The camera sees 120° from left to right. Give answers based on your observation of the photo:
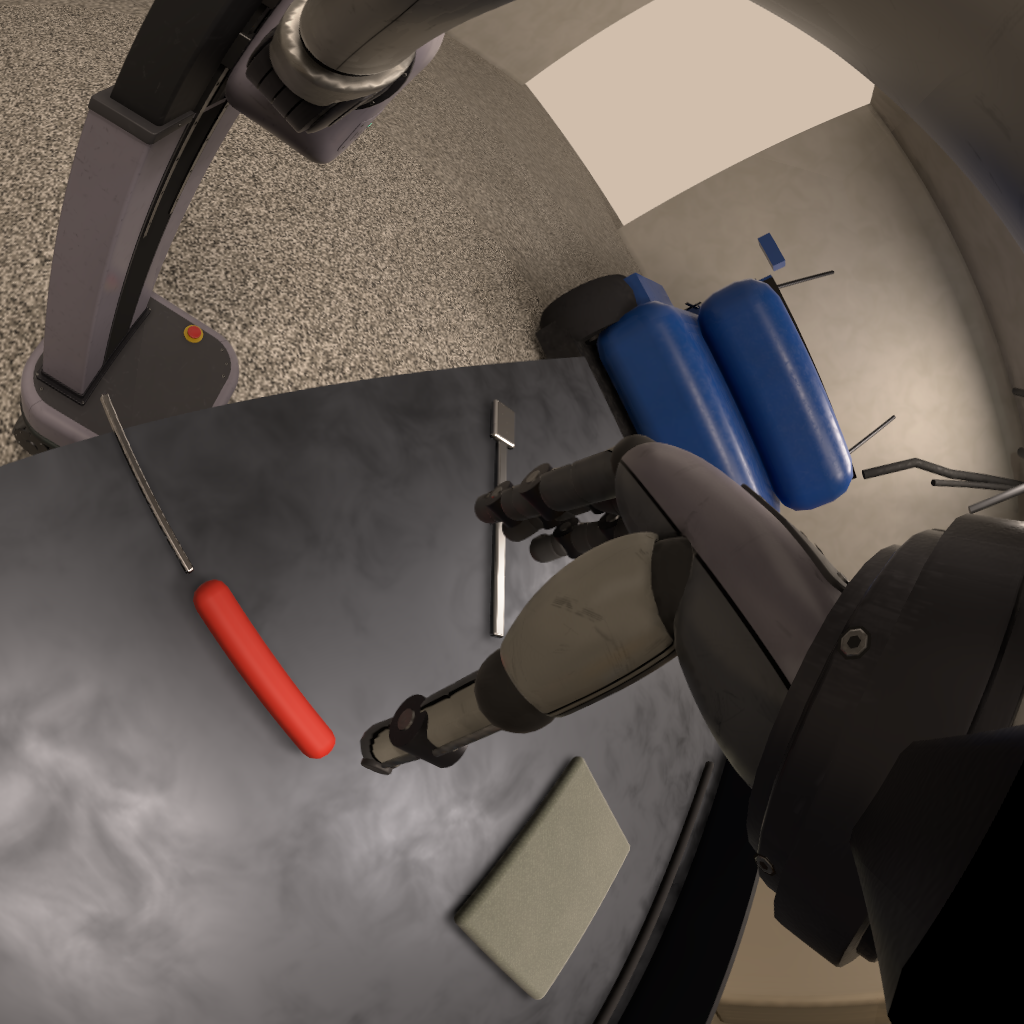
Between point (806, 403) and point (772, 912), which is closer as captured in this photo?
point (772, 912)

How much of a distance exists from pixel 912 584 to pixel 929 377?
6530 millimetres

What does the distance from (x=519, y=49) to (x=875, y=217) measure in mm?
5274

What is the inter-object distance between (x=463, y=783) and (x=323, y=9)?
54.6cm

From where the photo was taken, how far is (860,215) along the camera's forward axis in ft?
12.919

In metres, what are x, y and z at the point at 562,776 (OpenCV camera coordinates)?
(0.050, 0.260, 0.431)

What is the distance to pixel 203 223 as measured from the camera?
1.178 metres

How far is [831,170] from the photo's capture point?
3.905 m

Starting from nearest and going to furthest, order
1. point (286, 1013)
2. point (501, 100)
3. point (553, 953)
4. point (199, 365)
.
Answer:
point (286, 1013) → point (553, 953) → point (199, 365) → point (501, 100)

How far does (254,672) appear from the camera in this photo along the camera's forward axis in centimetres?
24.5

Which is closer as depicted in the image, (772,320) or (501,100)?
(772,320)

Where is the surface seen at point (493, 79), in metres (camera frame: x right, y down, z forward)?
(-0.236, -5.520, 4.521)

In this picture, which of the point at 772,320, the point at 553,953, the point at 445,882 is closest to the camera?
the point at 445,882

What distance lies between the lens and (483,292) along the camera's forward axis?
92.65 inches

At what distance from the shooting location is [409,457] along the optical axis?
1.404ft

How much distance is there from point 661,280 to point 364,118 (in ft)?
19.969

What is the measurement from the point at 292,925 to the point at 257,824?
0.076m

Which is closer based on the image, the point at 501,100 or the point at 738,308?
the point at 738,308

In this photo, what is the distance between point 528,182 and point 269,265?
3233mm

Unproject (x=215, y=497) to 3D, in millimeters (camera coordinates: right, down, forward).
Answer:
(-194, -9, 279)

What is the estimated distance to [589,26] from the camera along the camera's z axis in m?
4.534

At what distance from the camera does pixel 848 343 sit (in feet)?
14.984

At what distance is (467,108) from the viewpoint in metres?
3.329
